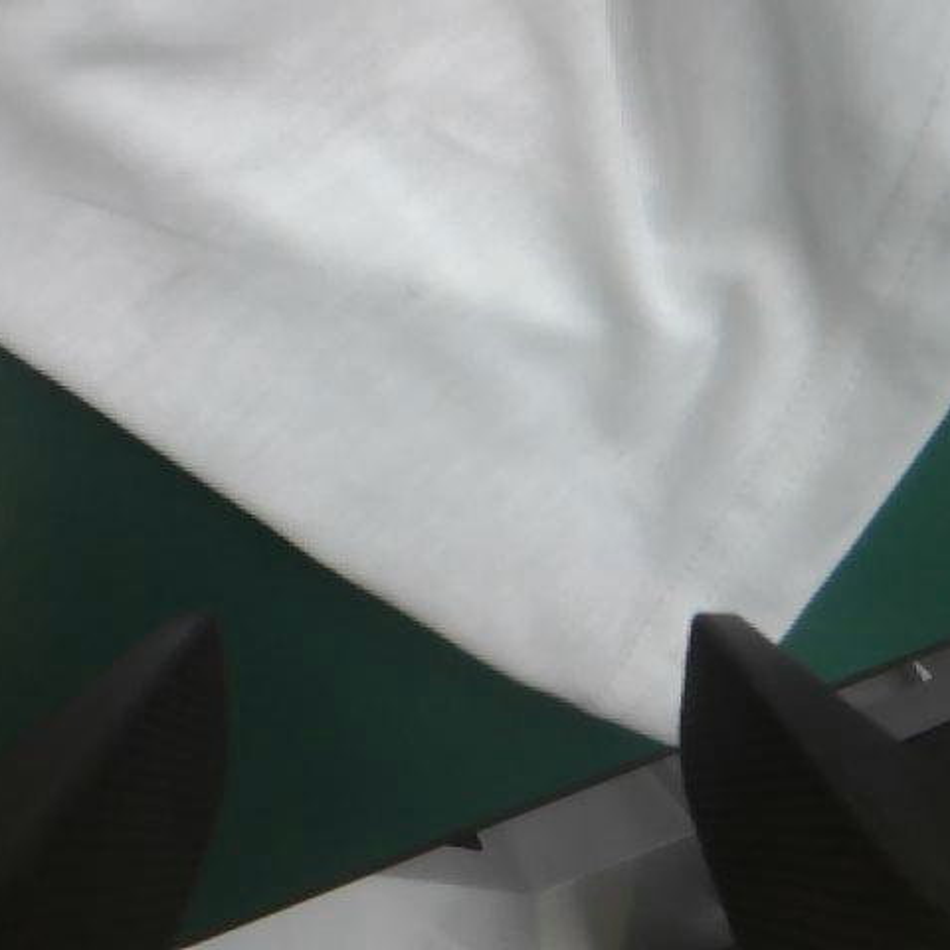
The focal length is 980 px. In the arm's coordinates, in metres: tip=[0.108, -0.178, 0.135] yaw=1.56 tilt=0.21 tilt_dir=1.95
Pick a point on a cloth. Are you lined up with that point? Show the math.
Cloth: pixel (569, 311)
Going straight down, the gripper lands at: (397, 513)
Error right in the picture ≈ 0.033 m
Error up in the picture ≈ 0.034 m
Picture right, in the arm's axes = (cos(yaw), sin(yaw)) = (cos(1.56), sin(1.56)) = (0.011, 1.000)
Picture up, in the arm's axes = (-sin(yaw), cos(yaw)) = (-1.000, 0.011)
Move = error right · picture right + error up · picture up = 0.033 · (0.011, 1.000) + 0.034 · (-1.000, 0.011) = (-0.034, 0.033) m
New position = tip + move = (0.108, -0.178) + (-0.034, 0.033) = (0.074, -0.145) m
Length of the move = √((-0.034)² + 0.033²) = 0.047 m
Lined up (within 0.02 m)? 0.047 ≥ 0.02, so no
